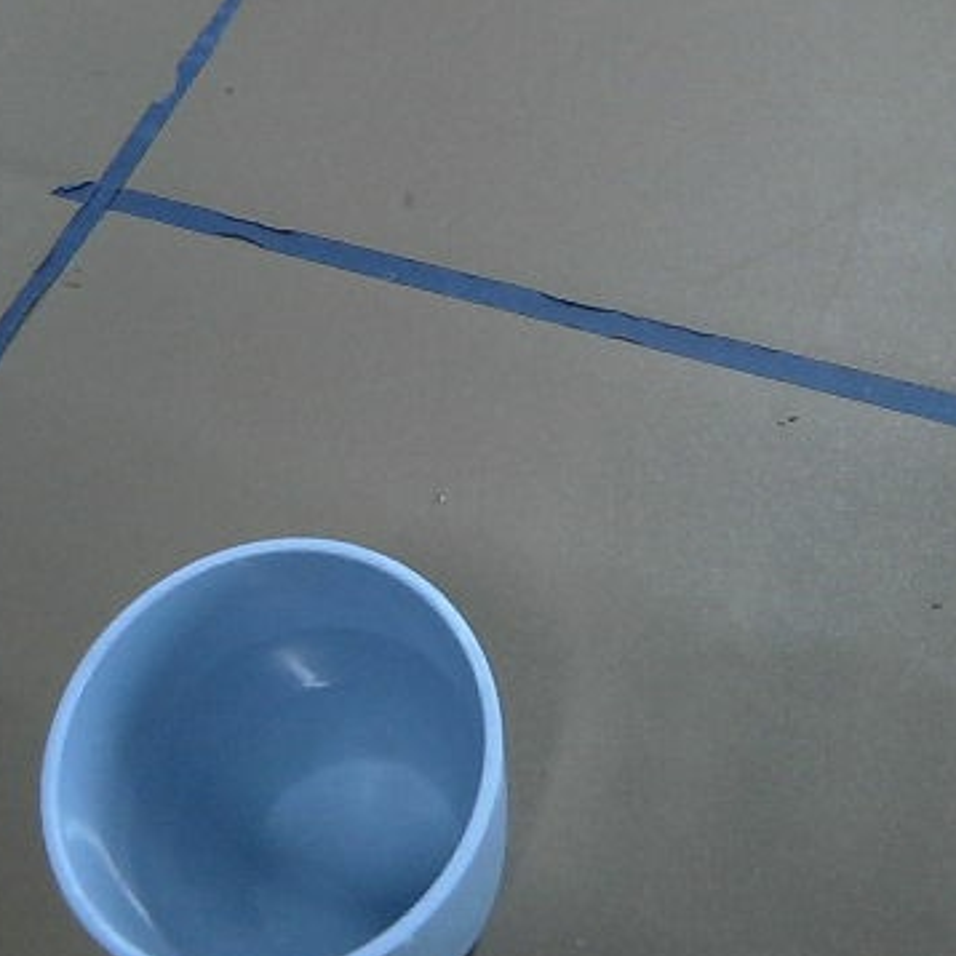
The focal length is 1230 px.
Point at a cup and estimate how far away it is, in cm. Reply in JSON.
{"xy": [273, 797], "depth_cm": 28.2}
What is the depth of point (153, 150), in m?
0.43
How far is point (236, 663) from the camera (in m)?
0.25
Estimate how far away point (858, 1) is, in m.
0.42
